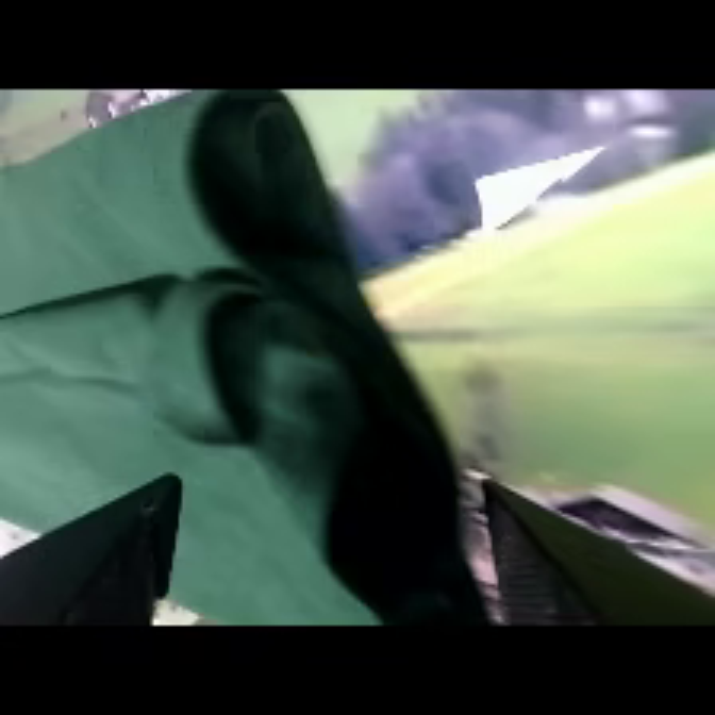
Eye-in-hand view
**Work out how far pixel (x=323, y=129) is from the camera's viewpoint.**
7.5in.

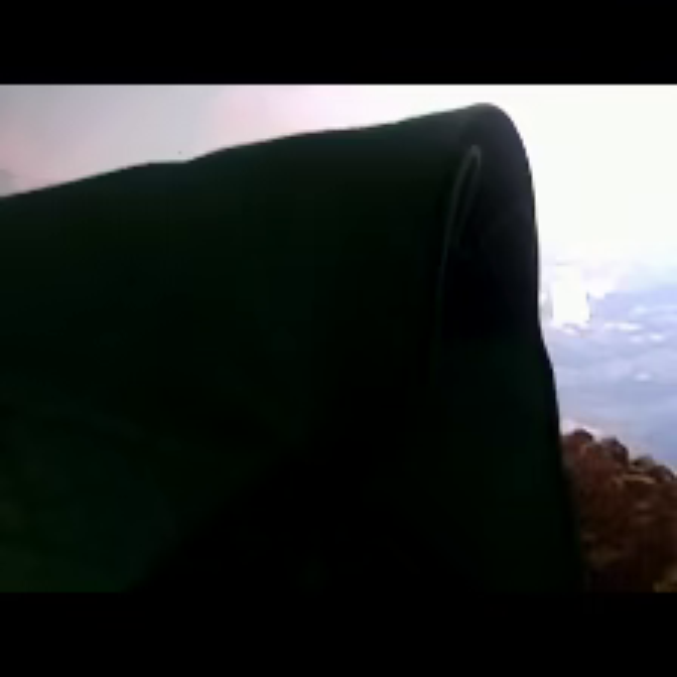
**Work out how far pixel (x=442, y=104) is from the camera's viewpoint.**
9.4in.

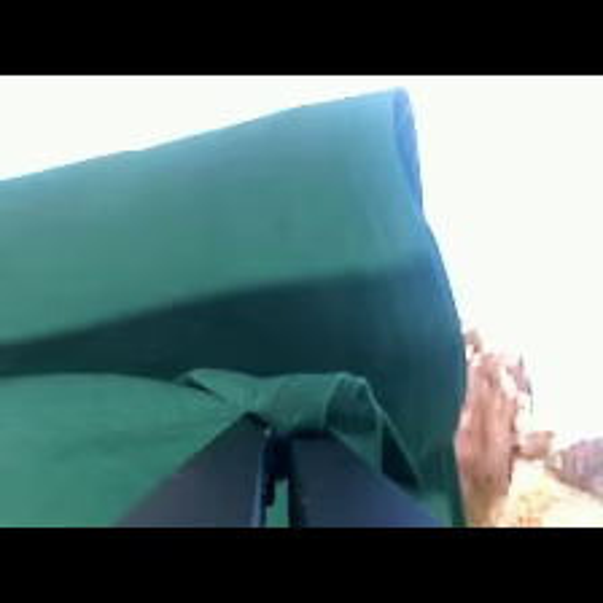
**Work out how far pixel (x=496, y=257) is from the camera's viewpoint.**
10.2in.

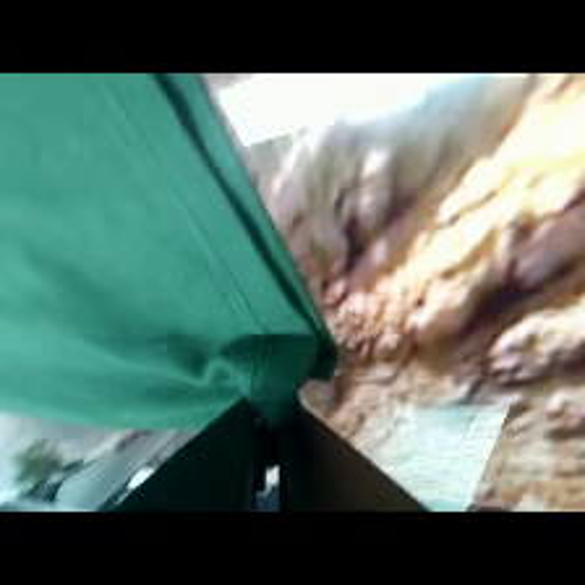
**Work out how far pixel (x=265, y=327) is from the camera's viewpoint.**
7.6in.

